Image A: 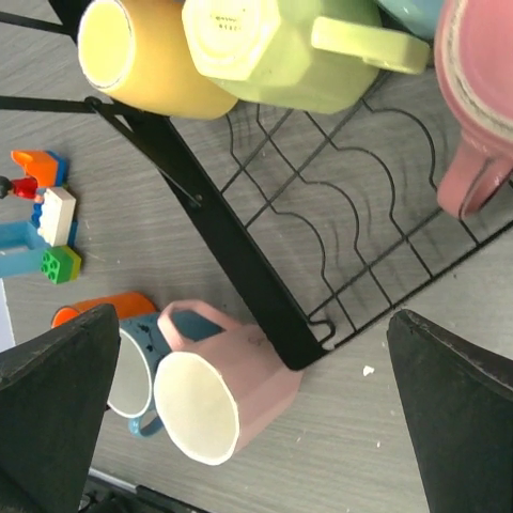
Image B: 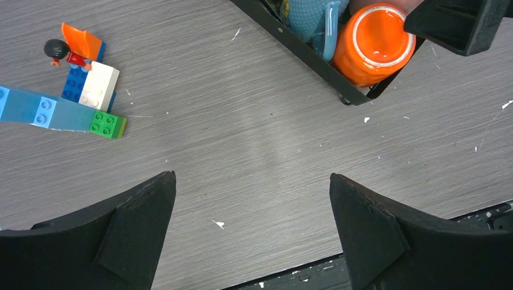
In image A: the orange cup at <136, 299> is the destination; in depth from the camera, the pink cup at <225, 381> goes farther
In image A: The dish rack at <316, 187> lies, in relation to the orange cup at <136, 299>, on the right side of it in the image.
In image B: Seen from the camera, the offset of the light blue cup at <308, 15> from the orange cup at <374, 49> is 7.2 cm to the left, 4.8 cm up and 1.8 cm forward.
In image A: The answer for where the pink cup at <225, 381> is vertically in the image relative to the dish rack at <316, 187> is down.
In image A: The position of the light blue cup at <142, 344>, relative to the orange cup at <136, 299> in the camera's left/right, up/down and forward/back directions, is 3.9 cm to the right, 2.6 cm down and 12.5 cm back.
